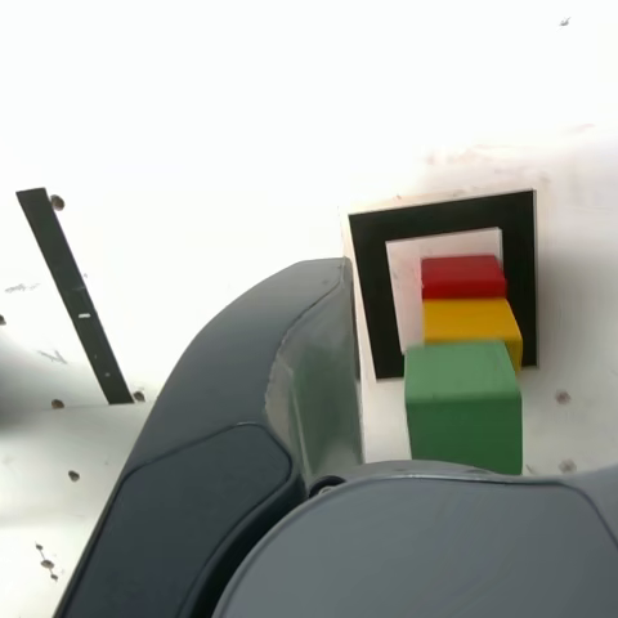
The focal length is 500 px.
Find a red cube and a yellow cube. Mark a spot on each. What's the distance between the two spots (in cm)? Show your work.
Red cube: at (457, 276), depth ~ 24.9 cm
Yellow cube: at (451, 321), depth ~ 22.9 cm
Difference in the image plane ~ 2.3 cm
Depth difference = 24.9 - 22.9 = 2.0 cm
Total distance = sqrt(difference in the image plane**2 + depth difference**2) = sqrt(2.3**2 + 2.0**2) = 3.0 cm
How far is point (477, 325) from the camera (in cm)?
22.4
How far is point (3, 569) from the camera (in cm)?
44.5
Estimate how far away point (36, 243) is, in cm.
30.1
